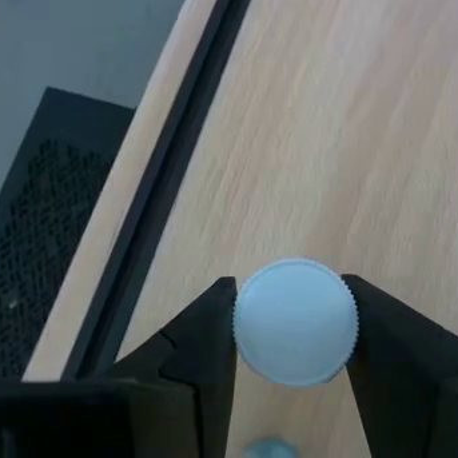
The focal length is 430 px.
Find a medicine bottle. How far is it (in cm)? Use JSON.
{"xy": [297, 321], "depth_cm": 8.6}
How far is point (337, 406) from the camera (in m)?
0.144
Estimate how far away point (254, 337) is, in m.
0.087
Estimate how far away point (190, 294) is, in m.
0.159
